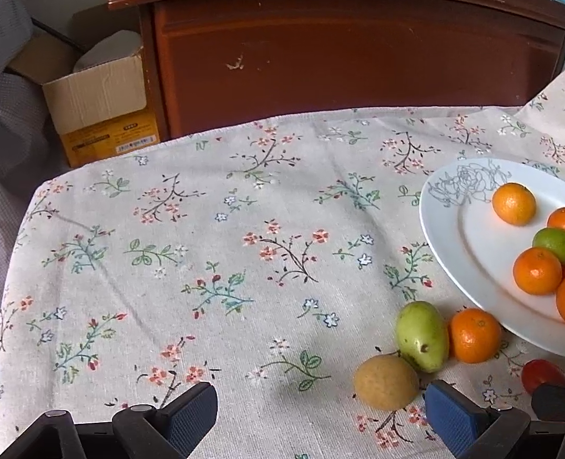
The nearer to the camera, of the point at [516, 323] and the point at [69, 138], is the point at [516, 323].
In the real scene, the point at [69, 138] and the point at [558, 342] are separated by 524 mm, point to point.
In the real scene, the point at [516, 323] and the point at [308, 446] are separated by 129 mm, point to point.
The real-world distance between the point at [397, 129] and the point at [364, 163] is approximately 59 mm.
